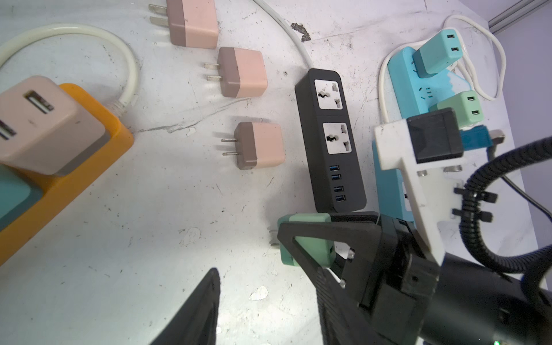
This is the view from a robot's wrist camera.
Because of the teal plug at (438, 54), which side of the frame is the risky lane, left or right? right
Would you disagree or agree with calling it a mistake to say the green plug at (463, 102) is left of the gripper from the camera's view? agree
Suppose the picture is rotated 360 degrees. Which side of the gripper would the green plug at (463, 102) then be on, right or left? right
